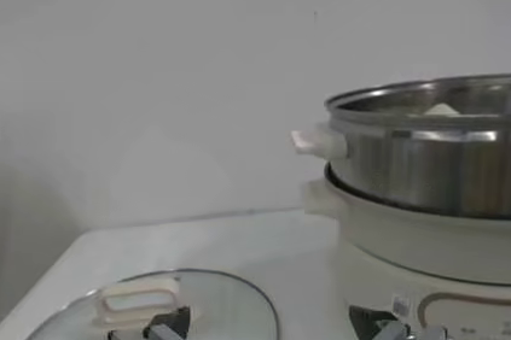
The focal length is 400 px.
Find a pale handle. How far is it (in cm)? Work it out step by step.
Pixel: (320, 142)
Edges: (292, 142), (346, 142)
Apparent size = 346 - 292 = 54 px
True size ≈ 5.0 cm
Distance from the camera = focal length * true size / apparent size = 400 * 5.0 / 54 = 37.0 cm
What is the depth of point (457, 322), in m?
0.32
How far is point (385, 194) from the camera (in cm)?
32.5
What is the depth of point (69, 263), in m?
0.62
